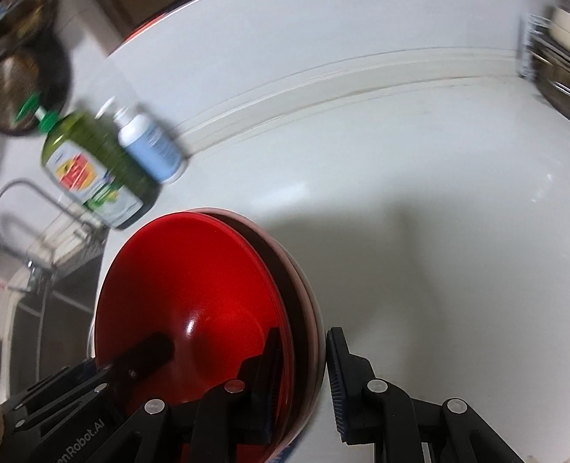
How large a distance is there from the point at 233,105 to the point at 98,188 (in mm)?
248

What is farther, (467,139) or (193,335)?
(467,139)

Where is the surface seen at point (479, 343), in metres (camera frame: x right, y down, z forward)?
(0.161, 0.089, 0.165)

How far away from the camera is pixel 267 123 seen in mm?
420

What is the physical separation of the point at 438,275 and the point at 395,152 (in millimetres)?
167

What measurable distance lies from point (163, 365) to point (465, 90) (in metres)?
0.540

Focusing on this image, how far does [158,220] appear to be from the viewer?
0.125m

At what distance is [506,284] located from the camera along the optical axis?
0.179m

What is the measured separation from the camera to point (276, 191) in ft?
1.073

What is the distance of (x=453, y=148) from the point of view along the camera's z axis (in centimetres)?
27.9

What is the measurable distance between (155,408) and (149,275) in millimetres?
94

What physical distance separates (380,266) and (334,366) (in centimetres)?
16.7

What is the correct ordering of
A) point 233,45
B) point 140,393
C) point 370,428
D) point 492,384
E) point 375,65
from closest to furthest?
point 370,428
point 140,393
point 492,384
point 233,45
point 375,65

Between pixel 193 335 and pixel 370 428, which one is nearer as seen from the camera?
pixel 370 428

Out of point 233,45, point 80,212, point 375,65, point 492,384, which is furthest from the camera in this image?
point 80,212

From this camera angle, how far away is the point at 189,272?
14.4 cm

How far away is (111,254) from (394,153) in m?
0.465

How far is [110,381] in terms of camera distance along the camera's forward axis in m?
0.094

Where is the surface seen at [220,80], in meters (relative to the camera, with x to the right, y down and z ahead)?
(-0.103, -0.238, 0.364)

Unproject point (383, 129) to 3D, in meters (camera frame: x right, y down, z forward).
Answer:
(0.130, -0.142, 0.331)

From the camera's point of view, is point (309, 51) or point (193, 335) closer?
point (193, 335)

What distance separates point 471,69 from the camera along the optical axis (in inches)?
13.49

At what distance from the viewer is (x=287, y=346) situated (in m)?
0.085
